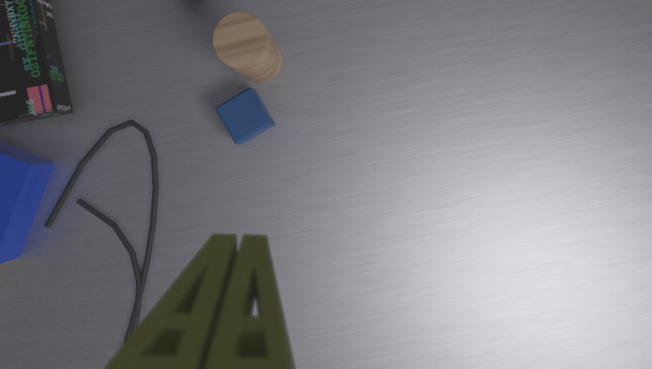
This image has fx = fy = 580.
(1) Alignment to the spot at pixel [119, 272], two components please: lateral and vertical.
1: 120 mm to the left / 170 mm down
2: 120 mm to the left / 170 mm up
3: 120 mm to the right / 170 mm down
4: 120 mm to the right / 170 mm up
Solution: 1
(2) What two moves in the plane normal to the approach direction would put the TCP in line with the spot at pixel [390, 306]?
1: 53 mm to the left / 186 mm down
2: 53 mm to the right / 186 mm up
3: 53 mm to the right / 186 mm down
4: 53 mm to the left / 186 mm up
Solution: 3
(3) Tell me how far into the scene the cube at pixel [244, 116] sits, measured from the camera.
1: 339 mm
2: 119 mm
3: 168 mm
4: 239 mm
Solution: 1
